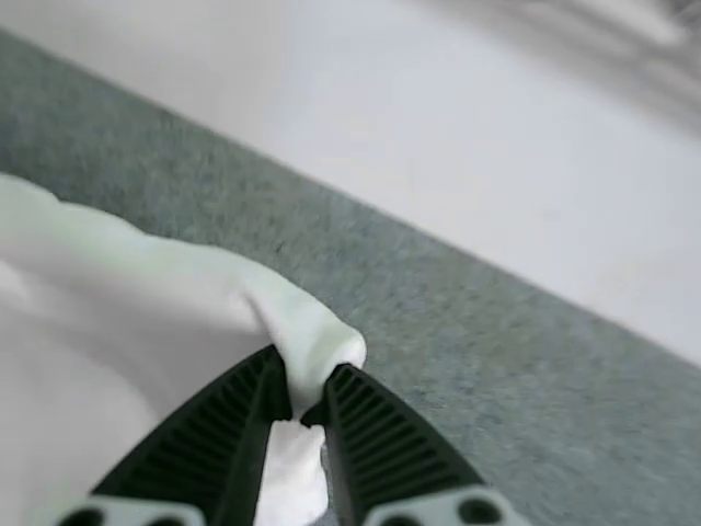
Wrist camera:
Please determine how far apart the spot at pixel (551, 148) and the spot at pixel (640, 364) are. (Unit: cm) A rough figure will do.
23 cm.
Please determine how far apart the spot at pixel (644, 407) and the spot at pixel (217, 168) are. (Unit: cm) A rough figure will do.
44 cm.
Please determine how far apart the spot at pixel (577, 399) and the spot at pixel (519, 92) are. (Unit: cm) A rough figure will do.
26 cm.
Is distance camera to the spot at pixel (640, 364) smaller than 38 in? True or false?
True.
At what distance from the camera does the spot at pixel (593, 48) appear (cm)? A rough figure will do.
33 cm.
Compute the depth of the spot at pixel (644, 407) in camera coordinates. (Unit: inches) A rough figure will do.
18 in.
